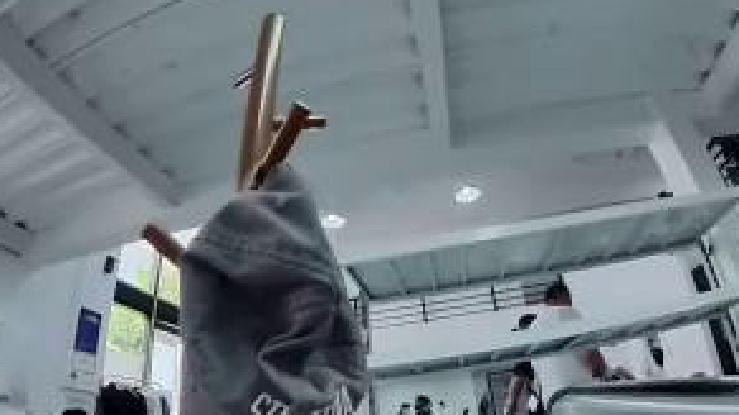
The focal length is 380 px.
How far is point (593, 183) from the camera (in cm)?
427.1
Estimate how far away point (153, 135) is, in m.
2.047
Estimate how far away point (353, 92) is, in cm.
204.1
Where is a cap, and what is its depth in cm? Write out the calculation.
Location: (284, 312)
Edges: (183, 325), (358, 325)
Size in pixels = 358 - 183 = 175 px
True size ≈ 11.6 cm
Depth = focal length * true size / size in pixels = 380 * 11.6 / 175 = 25.2 cm
